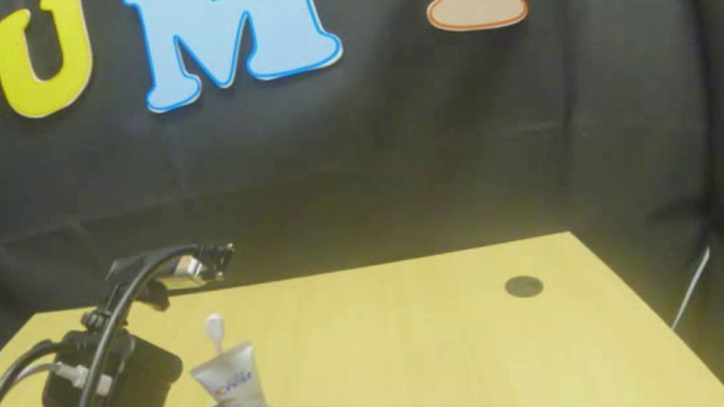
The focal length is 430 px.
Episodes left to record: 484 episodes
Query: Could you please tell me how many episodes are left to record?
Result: 484 episodes
Query: distance from point (634, 29) to the black cloth at pixel (647, 141)? Use mm. Answer in a sentence.
Result: It comes to 206 millimeters.
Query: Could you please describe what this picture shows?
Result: A light wooden table holds a black device with cables and a Crest tube with a pale utensil-like item beside it, in front of a dark cloth backdrop with colourful letters.
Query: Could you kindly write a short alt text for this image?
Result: A tabletop with a tube and a cabled black device before a dark curtain.
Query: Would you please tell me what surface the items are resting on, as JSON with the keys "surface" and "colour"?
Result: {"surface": "table", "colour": "light yellowish wood"}
